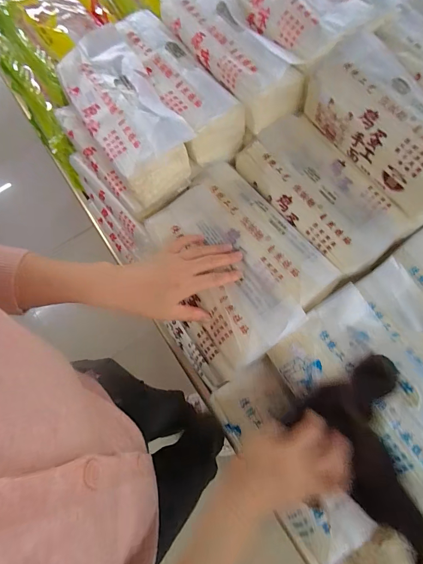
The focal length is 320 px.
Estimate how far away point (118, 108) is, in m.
0.42
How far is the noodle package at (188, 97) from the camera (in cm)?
48.1
